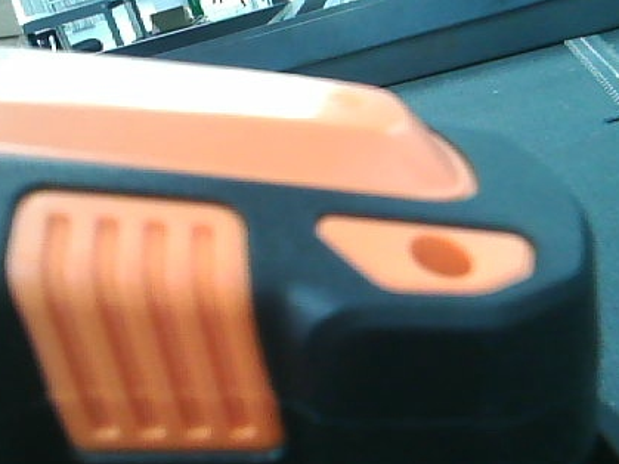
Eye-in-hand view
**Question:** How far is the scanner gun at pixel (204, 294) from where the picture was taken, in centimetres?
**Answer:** about 6 centimetres

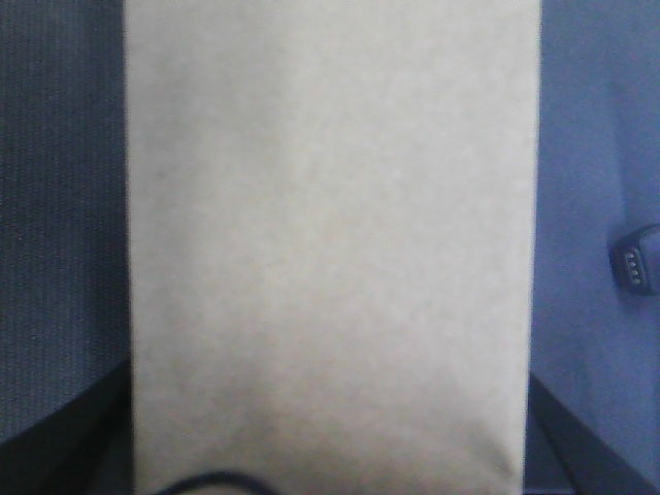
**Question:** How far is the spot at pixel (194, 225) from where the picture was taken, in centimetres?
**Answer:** about 7 centimetres

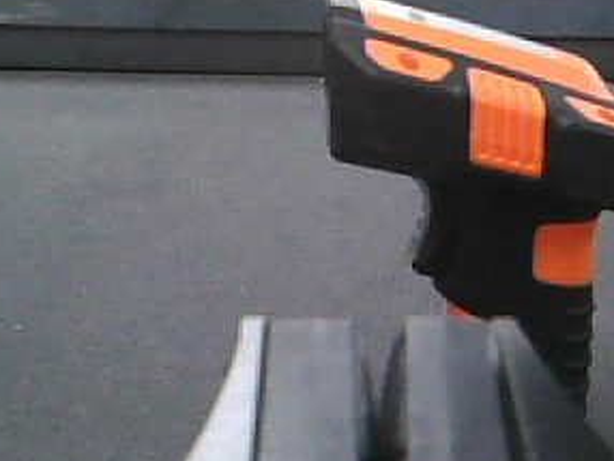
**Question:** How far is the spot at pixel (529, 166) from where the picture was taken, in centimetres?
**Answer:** about 27 centimetres

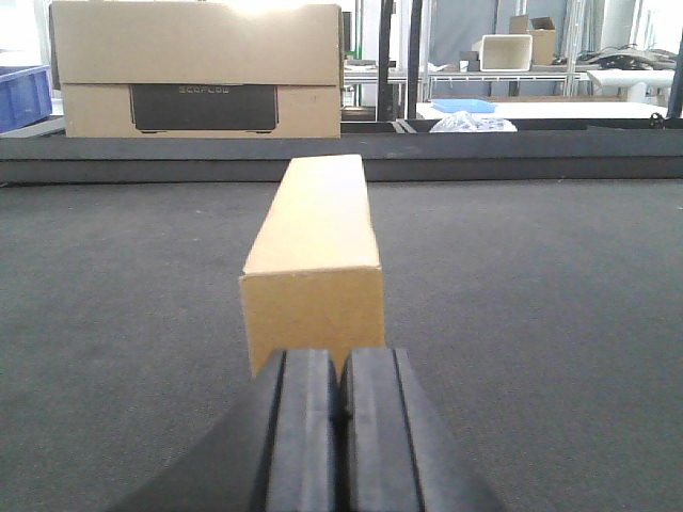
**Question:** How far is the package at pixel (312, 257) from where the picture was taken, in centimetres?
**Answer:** about 21 centimetres

